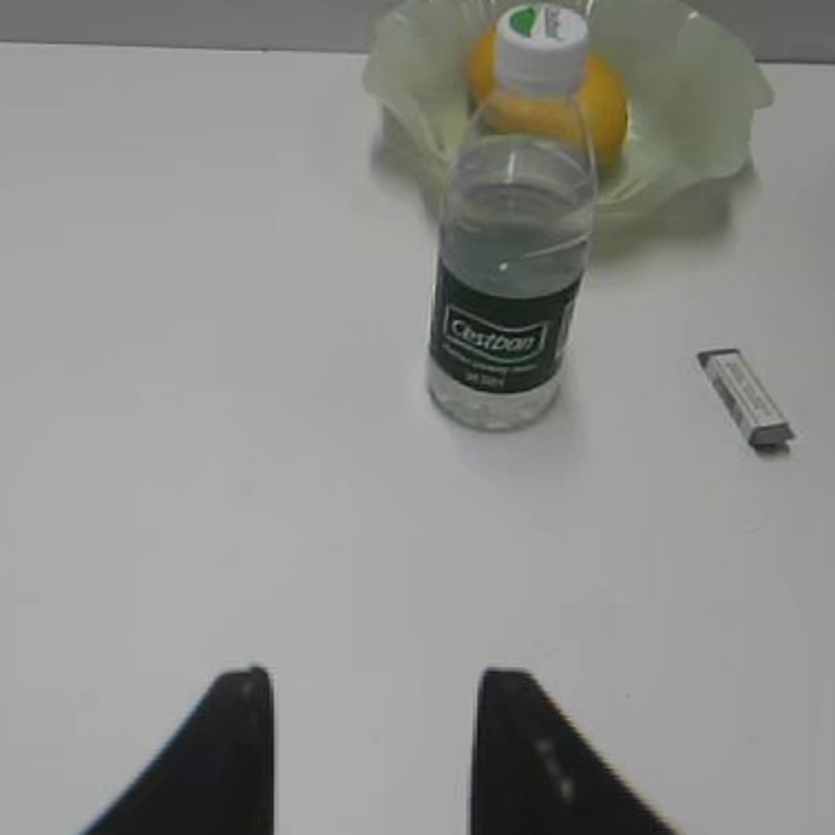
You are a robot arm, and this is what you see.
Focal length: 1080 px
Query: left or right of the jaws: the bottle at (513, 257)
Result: right
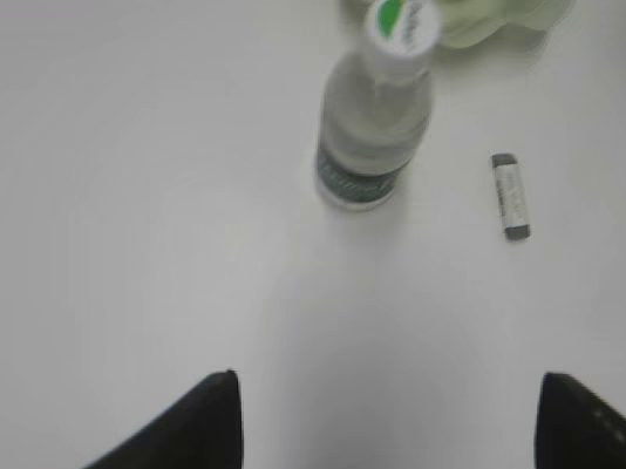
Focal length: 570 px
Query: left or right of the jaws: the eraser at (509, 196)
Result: right
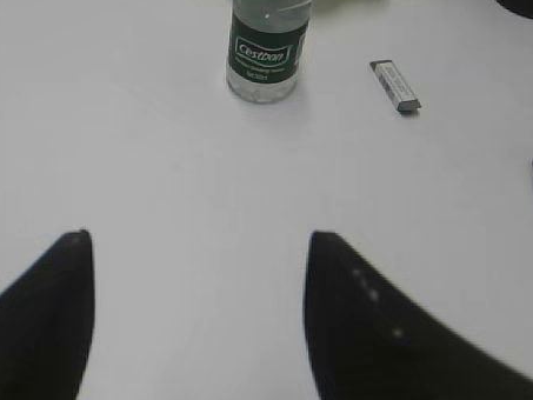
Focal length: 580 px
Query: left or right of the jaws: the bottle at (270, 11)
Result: right
